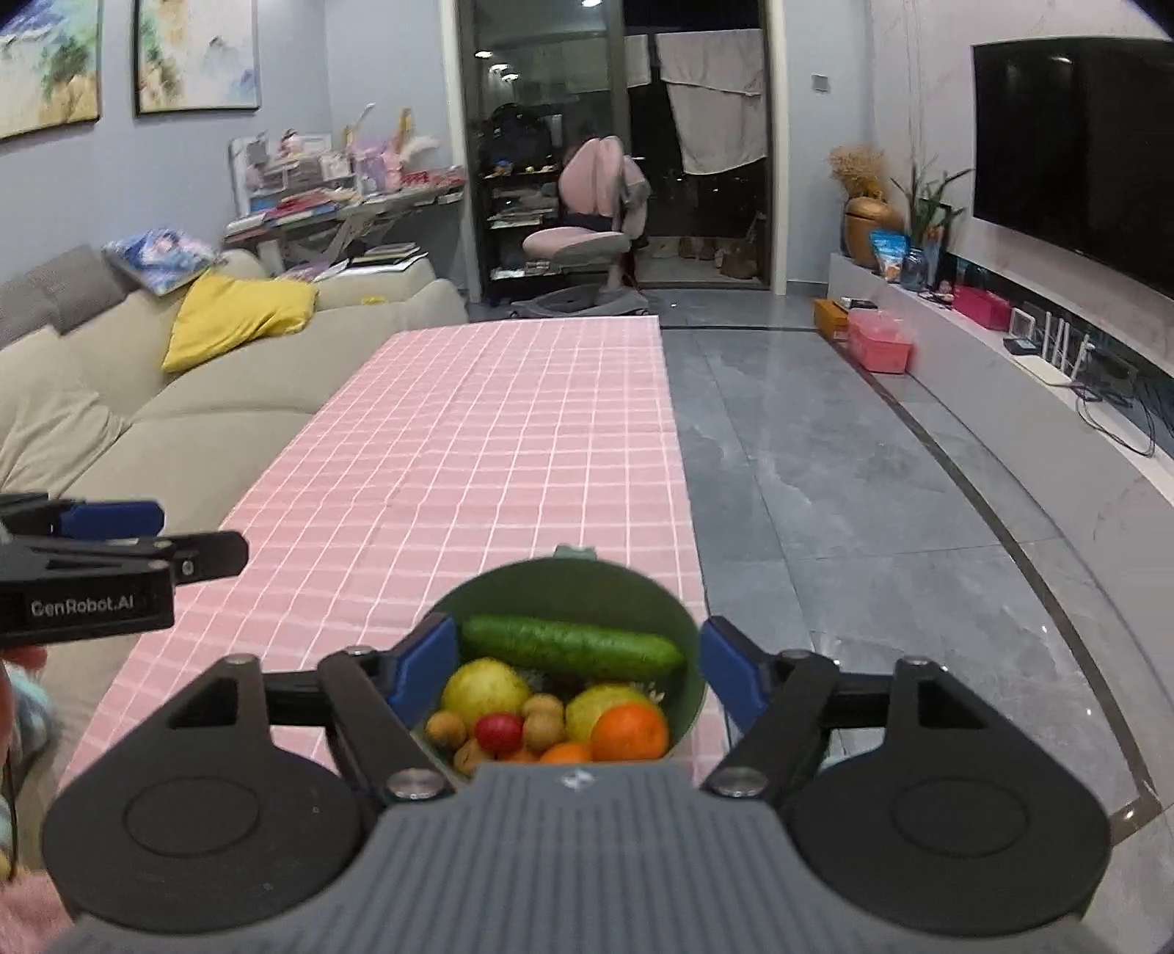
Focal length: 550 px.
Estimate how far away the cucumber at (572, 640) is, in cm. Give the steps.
Real span: about 3.4 cm
Opposite edges: (568, 674), (575, 623)
Apparent span = sqrt((575 - 568)^2 + (674 - 623)^2) = 51 px
Distance = focal length * real span / apparent span = 550 * 3.4 / 51 = 36.7 cm
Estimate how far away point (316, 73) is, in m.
2.06
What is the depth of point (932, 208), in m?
1.67
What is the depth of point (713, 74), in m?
2.61
